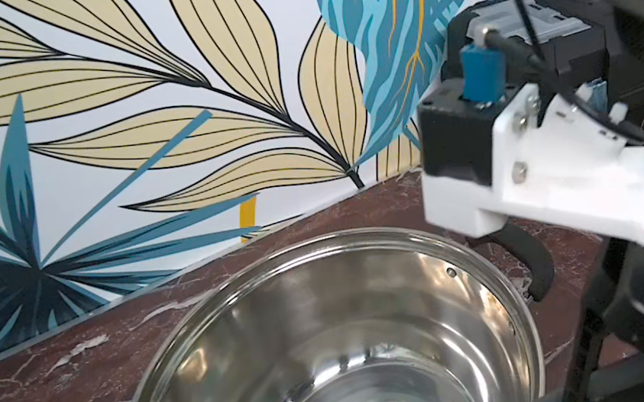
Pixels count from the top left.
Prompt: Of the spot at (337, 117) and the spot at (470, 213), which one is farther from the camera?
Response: the spot at (337, 117)

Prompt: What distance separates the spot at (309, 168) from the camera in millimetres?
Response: ~691 mm

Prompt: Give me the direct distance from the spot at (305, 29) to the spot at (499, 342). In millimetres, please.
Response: ~410 mm

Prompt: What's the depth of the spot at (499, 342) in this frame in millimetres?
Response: ~357 mm

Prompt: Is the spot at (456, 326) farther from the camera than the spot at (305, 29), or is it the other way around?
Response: the spot at (305, 29)

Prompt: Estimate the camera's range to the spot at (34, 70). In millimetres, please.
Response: ~549 mm

